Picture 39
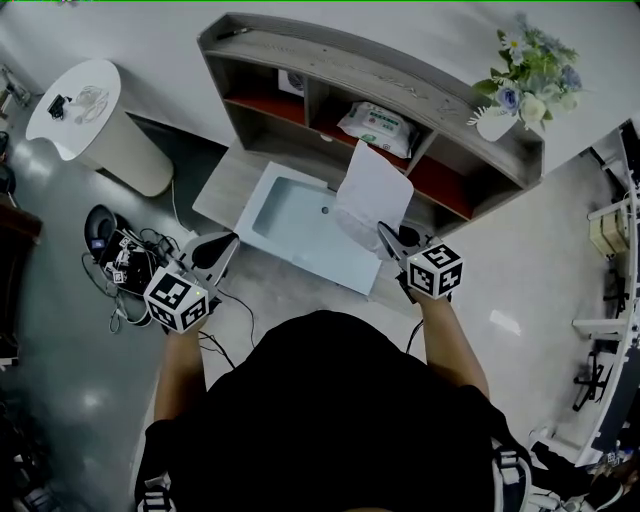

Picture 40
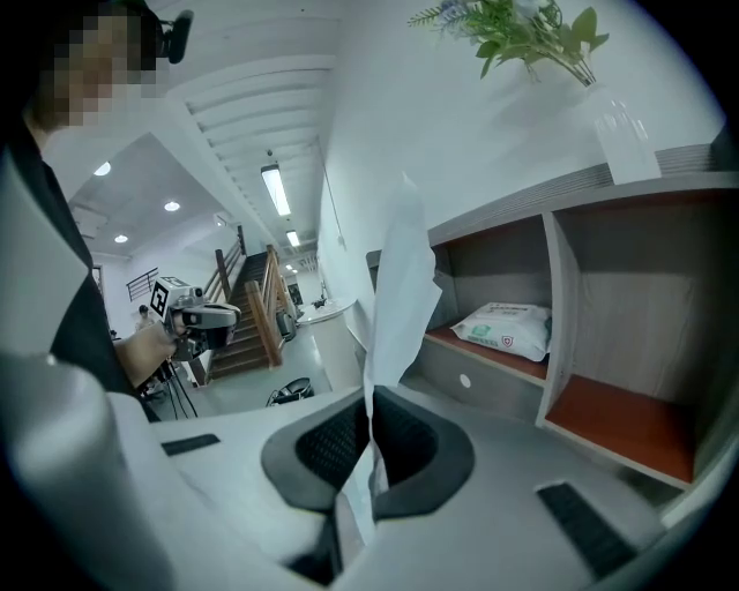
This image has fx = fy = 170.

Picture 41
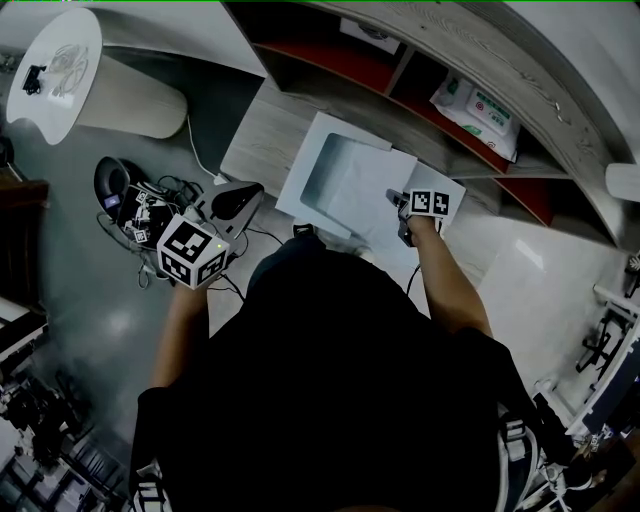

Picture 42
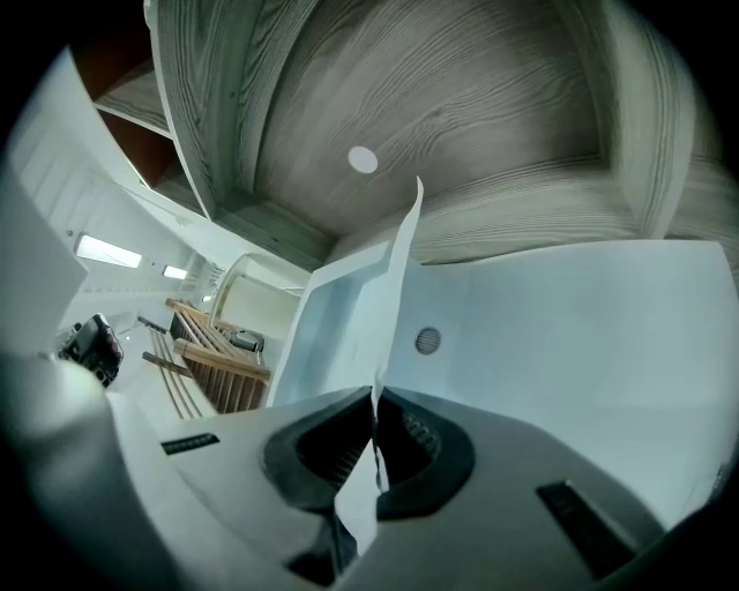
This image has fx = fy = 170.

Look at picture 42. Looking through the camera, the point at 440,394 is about 0.14 m away.
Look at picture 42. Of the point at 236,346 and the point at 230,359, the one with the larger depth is the point at 236,346.
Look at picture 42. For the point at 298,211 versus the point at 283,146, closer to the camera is the point at 283,146.
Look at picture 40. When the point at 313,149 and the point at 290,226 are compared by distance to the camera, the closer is the point at 313,149.
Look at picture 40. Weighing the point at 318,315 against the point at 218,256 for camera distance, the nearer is the point at 318,315.
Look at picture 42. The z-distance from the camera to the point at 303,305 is 0.31 m.
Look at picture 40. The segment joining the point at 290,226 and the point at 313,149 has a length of 2.30 m.
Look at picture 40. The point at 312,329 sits 1.27 m from the camera.
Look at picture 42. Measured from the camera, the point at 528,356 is 0.10 m away.
